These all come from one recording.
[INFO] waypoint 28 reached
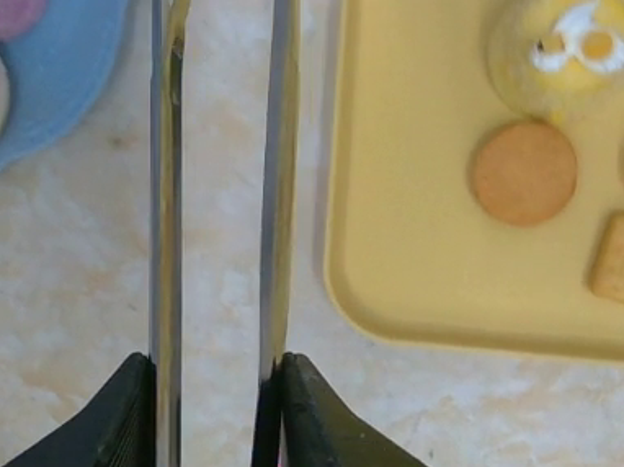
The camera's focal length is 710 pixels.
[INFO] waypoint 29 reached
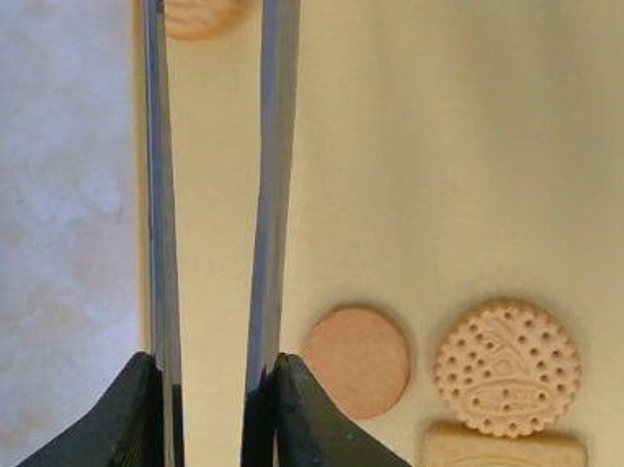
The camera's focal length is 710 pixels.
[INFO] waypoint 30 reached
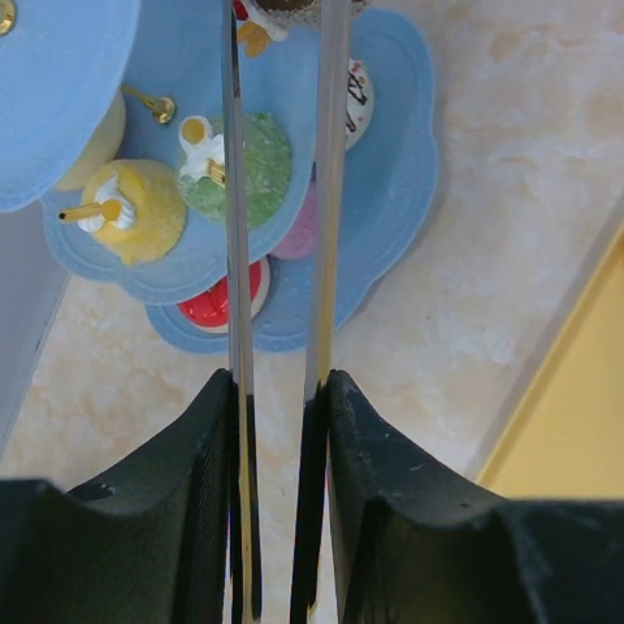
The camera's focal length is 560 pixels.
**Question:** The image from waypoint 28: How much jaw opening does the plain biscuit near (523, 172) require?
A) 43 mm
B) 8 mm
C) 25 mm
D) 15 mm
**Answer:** A

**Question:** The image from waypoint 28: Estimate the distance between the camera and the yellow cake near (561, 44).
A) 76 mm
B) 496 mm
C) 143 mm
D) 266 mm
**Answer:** D

